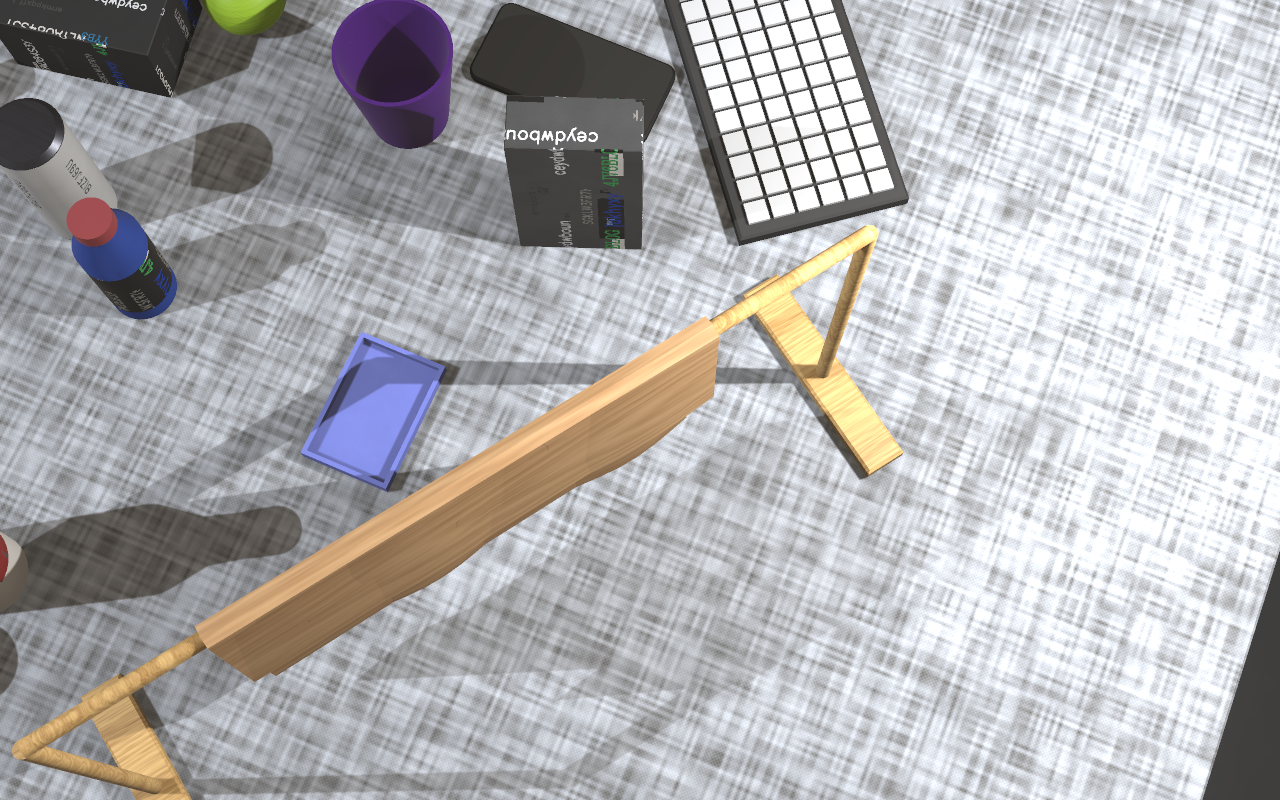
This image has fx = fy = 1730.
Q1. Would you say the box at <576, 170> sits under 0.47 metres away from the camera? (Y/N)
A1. N

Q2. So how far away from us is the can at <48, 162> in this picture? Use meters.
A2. 1.15 metres

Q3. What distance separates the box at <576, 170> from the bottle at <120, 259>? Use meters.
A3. 0.31 metres

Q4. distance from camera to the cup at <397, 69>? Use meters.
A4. 1.30 metres

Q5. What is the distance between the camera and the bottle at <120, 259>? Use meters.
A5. 1.16 metres

